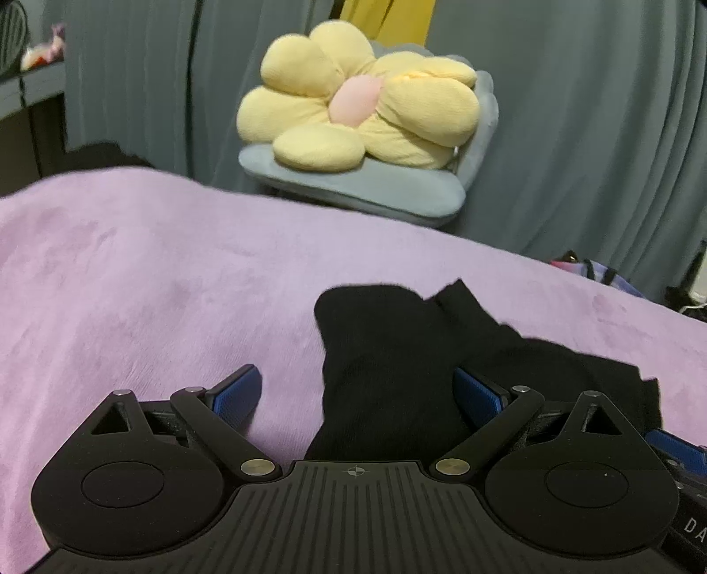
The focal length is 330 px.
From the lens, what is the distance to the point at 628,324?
0.245 m

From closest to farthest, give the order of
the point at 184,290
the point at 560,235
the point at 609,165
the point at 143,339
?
the point at 143,339 → the point at 184,290 → the point at 609,165 → the point at 560,235

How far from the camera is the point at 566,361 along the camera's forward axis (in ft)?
0.445

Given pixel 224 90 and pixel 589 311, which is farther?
pixel 224 90

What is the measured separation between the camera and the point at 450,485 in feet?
0.180

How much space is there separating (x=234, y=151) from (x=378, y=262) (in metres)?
0.836

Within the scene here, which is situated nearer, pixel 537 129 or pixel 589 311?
pixel 589 311

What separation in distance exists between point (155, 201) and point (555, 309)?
0.380m

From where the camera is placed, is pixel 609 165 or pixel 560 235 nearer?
pixel 609 165

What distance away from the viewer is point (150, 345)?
0.146m

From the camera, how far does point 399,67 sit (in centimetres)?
58.5

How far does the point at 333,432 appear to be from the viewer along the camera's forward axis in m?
0.108

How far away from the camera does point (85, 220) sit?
0.219 metres

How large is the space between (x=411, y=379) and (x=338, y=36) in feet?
2.557

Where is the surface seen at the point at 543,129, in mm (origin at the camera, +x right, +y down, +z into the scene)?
(516, -446, 716)

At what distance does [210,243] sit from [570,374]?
0.816 feet

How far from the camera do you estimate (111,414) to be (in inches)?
2.89

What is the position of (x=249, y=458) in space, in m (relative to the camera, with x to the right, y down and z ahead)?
(-0.023, 0.037, 0.064)

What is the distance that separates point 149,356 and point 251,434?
6.6cm

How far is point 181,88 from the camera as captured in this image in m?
0.762

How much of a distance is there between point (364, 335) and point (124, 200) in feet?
0.927

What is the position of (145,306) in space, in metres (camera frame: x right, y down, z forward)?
(-0.119, 0.008, 0.161)

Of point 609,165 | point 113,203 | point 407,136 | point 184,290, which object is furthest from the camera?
point 609,165
